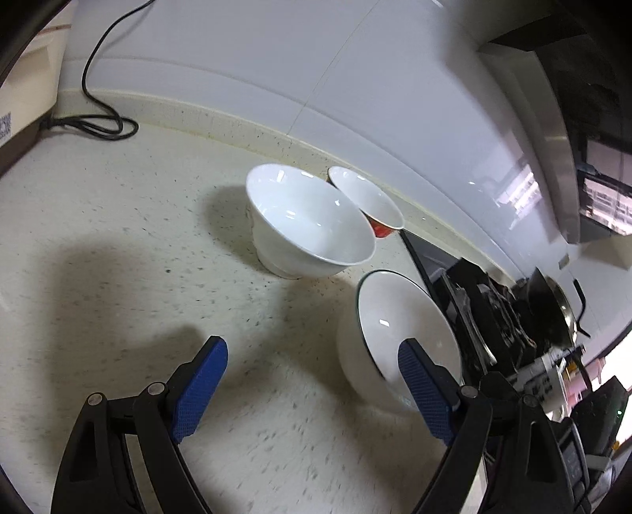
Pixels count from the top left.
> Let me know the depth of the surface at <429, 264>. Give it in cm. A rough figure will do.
The surface at <429, 264> sits about 36 centimetres away.
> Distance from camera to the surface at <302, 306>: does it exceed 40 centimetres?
No
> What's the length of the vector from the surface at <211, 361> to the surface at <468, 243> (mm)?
I get 657 millimetres.
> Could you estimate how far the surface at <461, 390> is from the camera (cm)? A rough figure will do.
Its depth is about 7 centimetres.
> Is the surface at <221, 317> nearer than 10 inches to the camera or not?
Yes
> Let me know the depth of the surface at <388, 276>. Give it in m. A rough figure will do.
0.17 metres, roughly.
